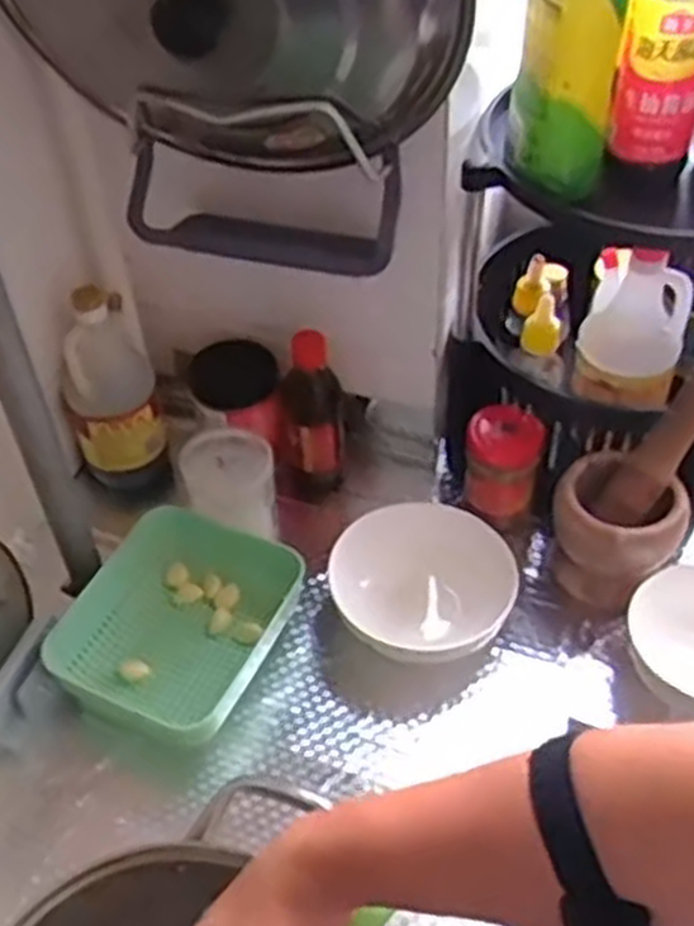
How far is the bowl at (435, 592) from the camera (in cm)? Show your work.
Edge pixels: (327, 583), (519, 583)
Real span ≈ 16.4 cm
Span in pixels = 519 - 327 = 192 px
Focal length ≈ 980 px
Distance from the camera = focal length * real span / span in pixels = 980 * 16.4 / 192 = 83.7 cm
